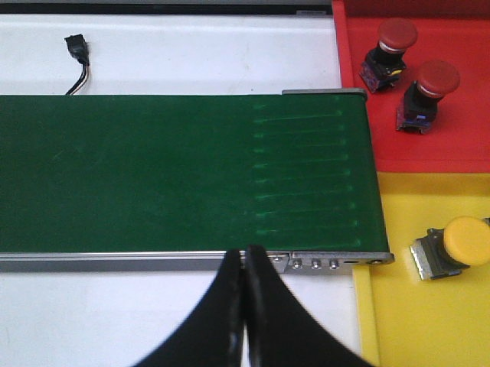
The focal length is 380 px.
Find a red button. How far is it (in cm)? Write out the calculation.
Pixel: (396, 32)
Edge pixels: (378, 34), (417, 34)
Apparent span = 417 - 378 = 39 px
Actual span: about 3.7 cm
Distance = focal length * actual span / apparent span = 380 * 3.7 / 39 = 36.1 cm
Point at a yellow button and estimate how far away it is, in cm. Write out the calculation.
Pixel: (467, 233)
Edge pixels: (466, 216), (466, 264)
Apparent span = 264 - 216 = 48 px
Actual span: about 3.6 cm
Distance = focal length * actual span / apparent span = 380 * 3.6 / 48 = 28.5 cm
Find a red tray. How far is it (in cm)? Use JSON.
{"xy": [456, 144], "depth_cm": 40.3}
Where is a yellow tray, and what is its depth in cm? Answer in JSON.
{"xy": [417, 323], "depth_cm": 33.0}
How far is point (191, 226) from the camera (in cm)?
30.3
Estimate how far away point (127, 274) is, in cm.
35.7
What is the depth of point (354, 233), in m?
0.298
